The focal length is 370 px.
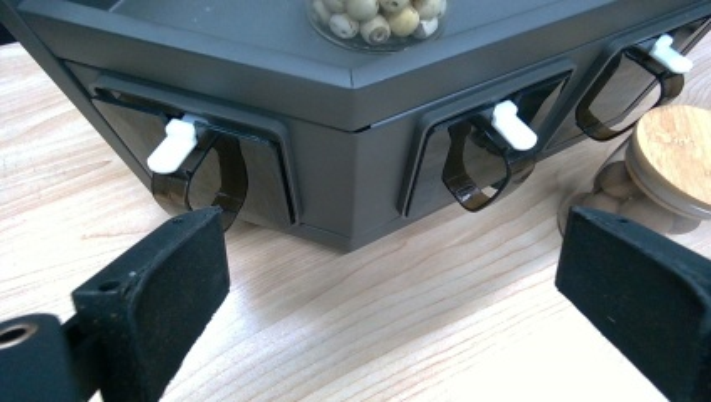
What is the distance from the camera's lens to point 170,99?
0.410 ft

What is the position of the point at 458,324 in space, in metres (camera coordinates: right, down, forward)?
(0.060, 0.071, 0.211)

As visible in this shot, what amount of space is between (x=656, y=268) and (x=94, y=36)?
0.158 metres

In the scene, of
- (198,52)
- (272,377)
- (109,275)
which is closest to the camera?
(109,275)

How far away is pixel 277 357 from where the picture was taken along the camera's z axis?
0.197m

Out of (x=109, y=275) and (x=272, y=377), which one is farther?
(x=272, y=377)

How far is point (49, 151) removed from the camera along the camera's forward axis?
0.255 metres

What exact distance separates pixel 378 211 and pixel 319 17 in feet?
0.289

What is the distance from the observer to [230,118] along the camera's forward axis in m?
0.122

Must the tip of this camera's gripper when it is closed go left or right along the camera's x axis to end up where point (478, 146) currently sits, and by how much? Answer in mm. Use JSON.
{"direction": "right", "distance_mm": 43}

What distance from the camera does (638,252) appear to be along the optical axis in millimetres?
70

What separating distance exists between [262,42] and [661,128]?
0.186m

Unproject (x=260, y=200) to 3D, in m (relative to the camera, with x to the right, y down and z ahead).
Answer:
(-0.043, -0.001, 0.164)

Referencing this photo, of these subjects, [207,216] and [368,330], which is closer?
[207,216]

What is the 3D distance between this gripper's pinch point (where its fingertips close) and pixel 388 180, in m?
0.044

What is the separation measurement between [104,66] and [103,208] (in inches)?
5.87

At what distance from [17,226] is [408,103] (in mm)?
259

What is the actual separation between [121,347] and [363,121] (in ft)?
0.273

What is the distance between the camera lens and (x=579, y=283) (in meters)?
0.089

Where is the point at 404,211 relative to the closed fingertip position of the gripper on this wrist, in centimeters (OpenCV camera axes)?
(1.5, -0.2, 7.0)

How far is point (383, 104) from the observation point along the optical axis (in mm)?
112

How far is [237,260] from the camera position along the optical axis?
0.740ft

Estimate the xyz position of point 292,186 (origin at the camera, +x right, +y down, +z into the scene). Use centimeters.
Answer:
(-2.6, -0.6, 15.1)

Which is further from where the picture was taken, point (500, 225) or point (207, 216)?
point (500, 225)

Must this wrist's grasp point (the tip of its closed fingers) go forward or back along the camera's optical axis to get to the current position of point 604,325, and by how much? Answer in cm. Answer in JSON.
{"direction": "back", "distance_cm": 3.1}

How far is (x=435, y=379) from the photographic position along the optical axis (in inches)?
7.68

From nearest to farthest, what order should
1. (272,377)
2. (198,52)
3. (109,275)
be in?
1. (109,275)
2. (198,52)
3. (272,377)
